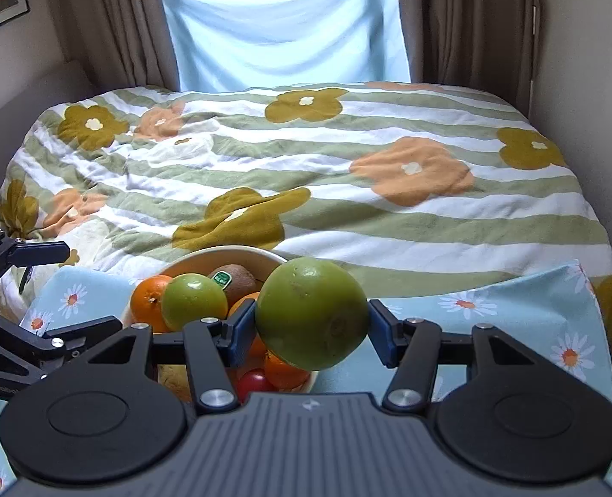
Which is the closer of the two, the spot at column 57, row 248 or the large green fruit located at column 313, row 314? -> Pretty sure it's the large green fruit located at column 313, row 314.
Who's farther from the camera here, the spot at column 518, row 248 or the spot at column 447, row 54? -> Looks like the spot at column 447, row 54.
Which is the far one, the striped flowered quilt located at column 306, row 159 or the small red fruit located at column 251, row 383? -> The striped flowered quilt lies farther out.
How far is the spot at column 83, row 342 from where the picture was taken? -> About 0.142 m from the camera.
